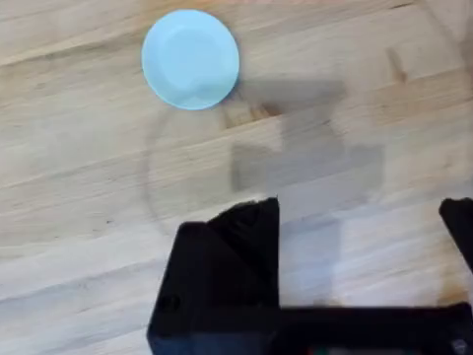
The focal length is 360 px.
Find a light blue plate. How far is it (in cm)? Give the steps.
Location: (190, 58)
Edge pixels: (142, 59), (238, 59)
Apparent size = 238 - 142 = 96 px
Physical size ≈ 11.4 cm
Distance = focal length * physical size / apparent size = 360 * 11.4 / 96 = 42.8 cm
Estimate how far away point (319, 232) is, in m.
0.479
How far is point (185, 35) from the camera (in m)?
0.426
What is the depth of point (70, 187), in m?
0.450
